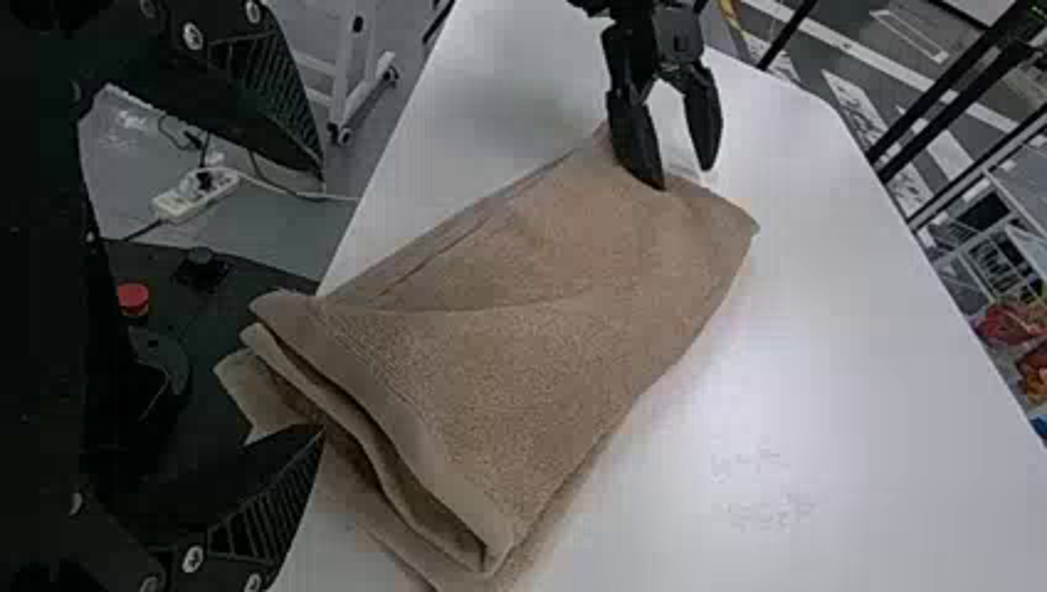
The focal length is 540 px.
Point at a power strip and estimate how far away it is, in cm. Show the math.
Pixel: (208, 183)
Opposite edges: (158, 217), (227, 171)
Apparent size = √((227 - 158)² + (217 - 171)²) = 83 px
Actual size ≈ 18.8 cm
Distance from the camera = focal length · actual size / apparent size = 540 · 18.8 / 83 = 122.3 cm
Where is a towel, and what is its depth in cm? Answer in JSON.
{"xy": [470, 363], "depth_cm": 25.6}
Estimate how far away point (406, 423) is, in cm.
22.4
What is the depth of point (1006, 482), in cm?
41.1
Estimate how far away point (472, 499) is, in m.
0.22
